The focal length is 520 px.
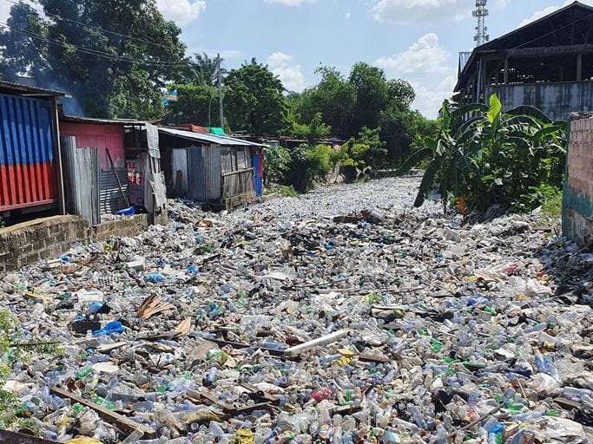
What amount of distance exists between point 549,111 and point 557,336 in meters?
14.8

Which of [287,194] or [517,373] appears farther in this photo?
[287,194]

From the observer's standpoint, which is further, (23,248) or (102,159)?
(102,159)

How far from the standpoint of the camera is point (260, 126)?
98.3 ft

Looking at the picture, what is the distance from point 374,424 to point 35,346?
2698mm

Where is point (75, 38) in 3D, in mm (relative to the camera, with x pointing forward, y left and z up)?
(27095, 11226, 9376)

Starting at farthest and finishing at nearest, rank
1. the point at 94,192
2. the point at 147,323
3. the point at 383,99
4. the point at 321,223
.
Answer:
the point at 383,99 > the point at 321,223 > the point at 94,192 > the point at 147,323

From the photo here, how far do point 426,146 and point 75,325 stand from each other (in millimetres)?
9617

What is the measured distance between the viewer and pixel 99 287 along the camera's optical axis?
746 centimetres

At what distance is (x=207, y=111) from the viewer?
32825 millimetres

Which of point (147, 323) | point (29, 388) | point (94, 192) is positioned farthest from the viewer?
point (94, 192)

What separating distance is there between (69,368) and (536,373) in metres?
3.80

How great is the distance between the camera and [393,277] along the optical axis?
7.22 metres

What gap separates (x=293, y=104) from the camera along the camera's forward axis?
40606mm

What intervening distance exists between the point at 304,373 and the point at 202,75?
35.9 metres

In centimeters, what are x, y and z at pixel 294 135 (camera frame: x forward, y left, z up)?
(3113, 9, 519)

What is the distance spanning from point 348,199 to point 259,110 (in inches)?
423

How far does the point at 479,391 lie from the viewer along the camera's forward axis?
11.5 ft

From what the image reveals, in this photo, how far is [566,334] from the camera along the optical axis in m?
4.33

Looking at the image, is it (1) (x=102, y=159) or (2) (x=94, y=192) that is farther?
(1) (x=102, y=159)

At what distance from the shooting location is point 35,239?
8.23 m

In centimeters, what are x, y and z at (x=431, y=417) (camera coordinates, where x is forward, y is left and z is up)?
(332, -88, -127)

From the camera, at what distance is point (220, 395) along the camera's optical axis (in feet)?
12.7
